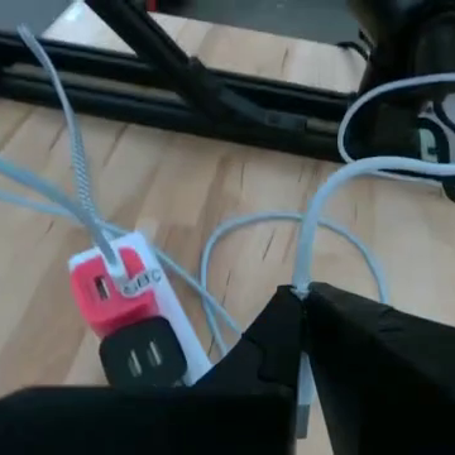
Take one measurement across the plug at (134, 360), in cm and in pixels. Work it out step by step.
Physical span ≈ 3.2 cm
Edge pixels: (105, 370), (179, 346)
Span in the image = √((179 − 105)² + (370 − 346)²) = 78 px
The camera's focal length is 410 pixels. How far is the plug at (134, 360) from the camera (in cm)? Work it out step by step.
Depth = focal length × physical span ÷ span in the image = 410 × 3.2 ÷ 78 = 16.8 cm
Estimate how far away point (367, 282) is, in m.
0.29
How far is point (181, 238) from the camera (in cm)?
29.9
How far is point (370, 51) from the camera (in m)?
0.30
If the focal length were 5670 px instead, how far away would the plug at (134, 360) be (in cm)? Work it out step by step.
Depth = focal length × physical span ÷ span in the image = 5670 × 3.2 ÷ 78 = 232.6 cm
